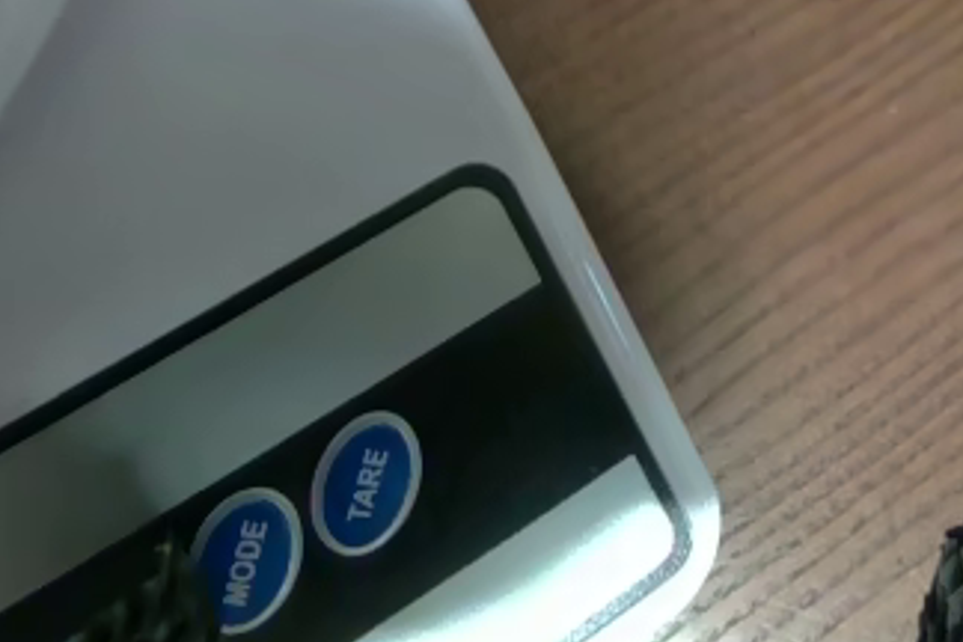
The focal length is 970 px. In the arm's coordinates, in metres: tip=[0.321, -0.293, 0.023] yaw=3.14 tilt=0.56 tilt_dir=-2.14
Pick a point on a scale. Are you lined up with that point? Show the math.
Scale: at (111, 277)
Going straight down, the gripper lands at: (524, 566)
Gap right in the picture ≈ -0.042 m
Gap up in the picture ≈ 0.033 m
Picture right, in the arm's axes = (cos(yaw), sin(yaw)) = (cos(3.14), sin(3.14)) = (-1.000, 0.002)
Picture up, in the arm's axes = (-sin(yaw), cos(yaw)) = (-0.002, -1.000)
Move = gap right × picture right + gap up × picture up = -0.042 × (-1.000, 0.002) + 0.033 × (-0.002, -1.000) = (0.042, -0.033) m
Target = tip + move = (0.321, -0.293) + (0.042, -0.033) = (0.363, -0.326) m
Length of the move = √(0.042² + (-0.033)²) = 0.053 m
Lined up (within 0.02 m)? 0.053 ≥ 0.02, so no
